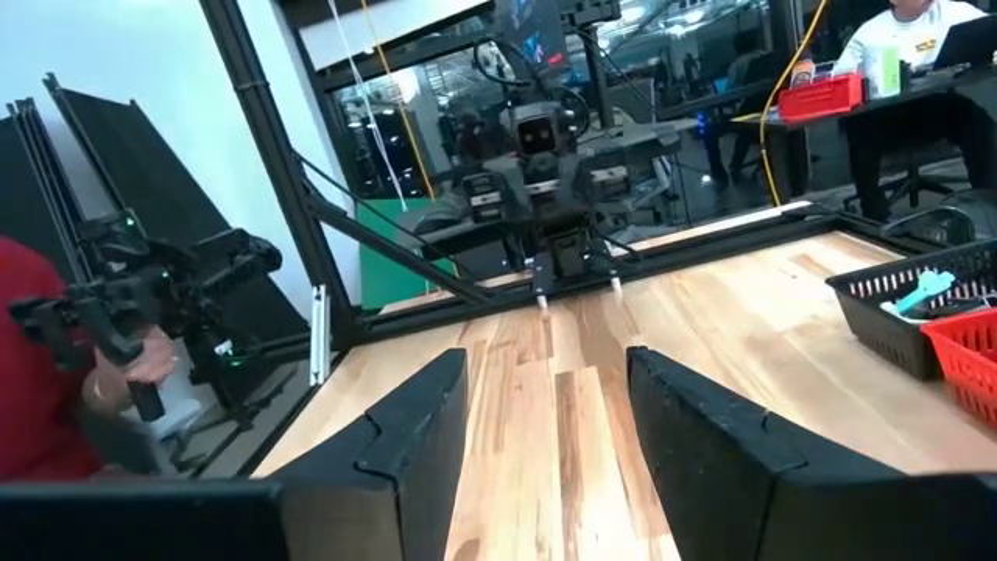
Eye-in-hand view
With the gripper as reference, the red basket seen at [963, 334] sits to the right.
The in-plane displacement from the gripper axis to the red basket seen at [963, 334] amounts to 290 mm to the right and 94 mm down.
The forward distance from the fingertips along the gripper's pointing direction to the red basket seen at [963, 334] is 203 mm.
